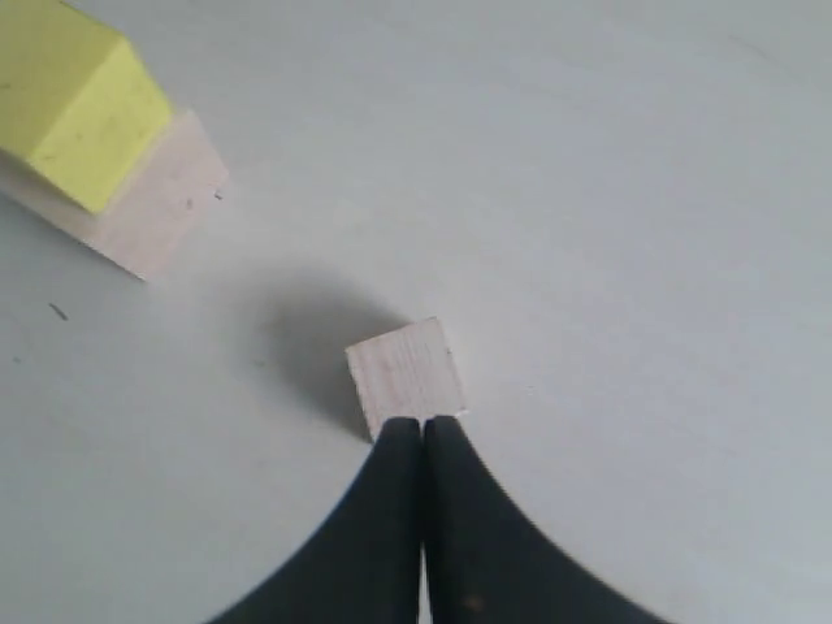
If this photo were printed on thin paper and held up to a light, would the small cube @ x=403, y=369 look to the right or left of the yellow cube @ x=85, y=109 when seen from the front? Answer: right
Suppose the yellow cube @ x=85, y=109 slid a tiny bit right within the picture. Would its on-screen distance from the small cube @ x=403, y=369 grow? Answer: no
